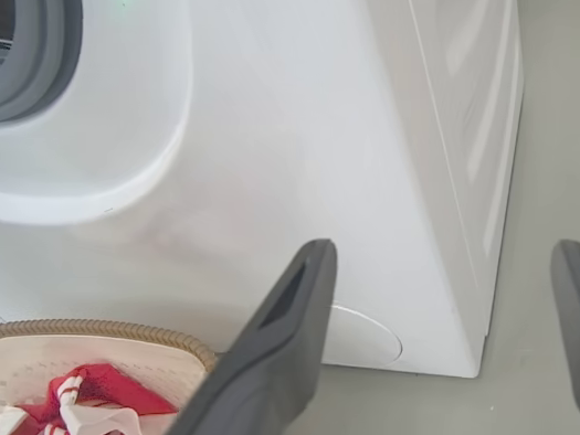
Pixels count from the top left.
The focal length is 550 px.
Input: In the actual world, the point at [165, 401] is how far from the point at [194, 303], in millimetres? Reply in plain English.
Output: Roughly 90mm.
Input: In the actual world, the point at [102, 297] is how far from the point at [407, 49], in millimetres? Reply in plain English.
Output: Roughly 366mm.
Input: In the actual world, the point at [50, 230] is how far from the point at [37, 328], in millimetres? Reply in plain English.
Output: Roughly 97mm.
